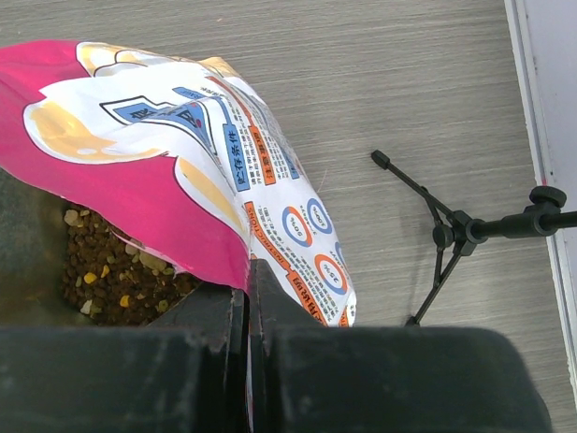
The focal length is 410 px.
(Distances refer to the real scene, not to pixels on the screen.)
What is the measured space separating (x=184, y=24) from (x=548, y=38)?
403 millimetres

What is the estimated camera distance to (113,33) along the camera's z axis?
0.435 meters

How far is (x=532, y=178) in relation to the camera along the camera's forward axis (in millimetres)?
467

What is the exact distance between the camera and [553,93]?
1.530ft

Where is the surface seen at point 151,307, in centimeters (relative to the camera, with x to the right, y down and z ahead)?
(-10.2, 6.8, 29.4)

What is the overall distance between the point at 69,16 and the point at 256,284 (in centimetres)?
46.5

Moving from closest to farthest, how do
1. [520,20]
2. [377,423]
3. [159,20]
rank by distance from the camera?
[377,423], [159,20], [520,20]

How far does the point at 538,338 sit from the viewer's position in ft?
1.476

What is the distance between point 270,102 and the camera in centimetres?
44.6

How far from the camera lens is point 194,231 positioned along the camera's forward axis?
10.5cm

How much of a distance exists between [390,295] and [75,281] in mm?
307

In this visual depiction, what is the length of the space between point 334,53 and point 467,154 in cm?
18.5

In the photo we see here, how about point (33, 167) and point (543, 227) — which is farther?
point (543, 227)

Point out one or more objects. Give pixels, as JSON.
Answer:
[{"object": "thin tripod stand", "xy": [439, 247]}]

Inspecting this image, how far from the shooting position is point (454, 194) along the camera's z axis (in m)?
0.456

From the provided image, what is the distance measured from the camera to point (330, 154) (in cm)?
44.6

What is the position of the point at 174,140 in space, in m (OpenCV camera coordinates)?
(-0.035, -0.023, 0.123)

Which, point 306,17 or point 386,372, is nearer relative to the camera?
point 386,372
